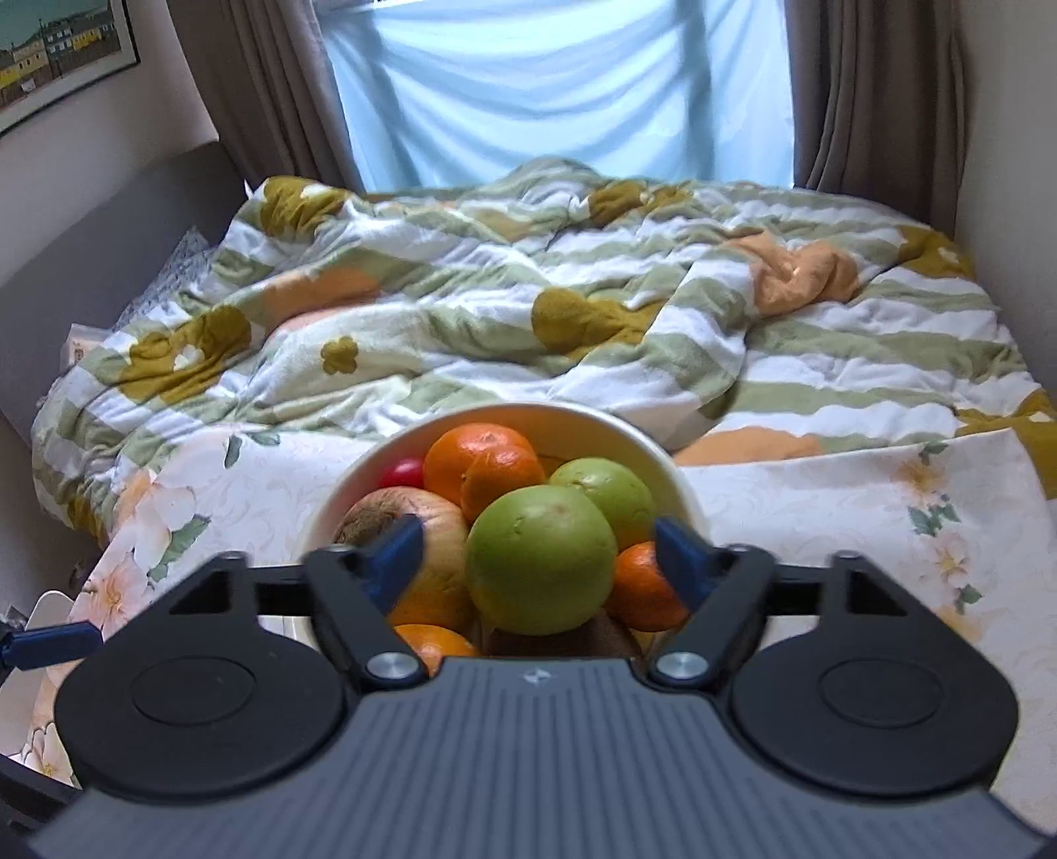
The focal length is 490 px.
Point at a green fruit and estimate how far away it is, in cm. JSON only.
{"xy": [541, 547], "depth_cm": 14.3}
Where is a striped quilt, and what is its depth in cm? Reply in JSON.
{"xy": [695, 308], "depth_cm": 57.1}
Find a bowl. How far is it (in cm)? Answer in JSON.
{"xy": [563, 433], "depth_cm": 25.8}
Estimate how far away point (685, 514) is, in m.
0.198
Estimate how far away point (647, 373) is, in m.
0.481
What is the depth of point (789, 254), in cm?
67.7
